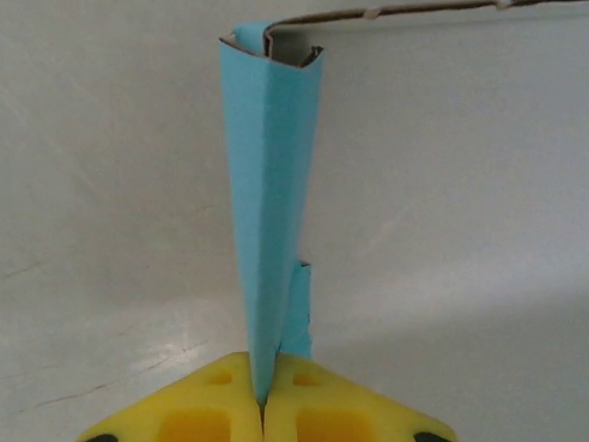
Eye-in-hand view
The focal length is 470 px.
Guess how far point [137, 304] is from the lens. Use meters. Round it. Around 0.11 m.
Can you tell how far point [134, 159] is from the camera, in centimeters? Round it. About 10 cm from the camera.
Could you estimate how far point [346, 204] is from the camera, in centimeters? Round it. Point [346, 204] sits about 11 cm away.
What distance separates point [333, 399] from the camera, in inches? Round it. 3 in, roughly.
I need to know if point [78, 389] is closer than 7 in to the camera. Yes
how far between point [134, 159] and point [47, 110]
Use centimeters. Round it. Approximately 2 cm.
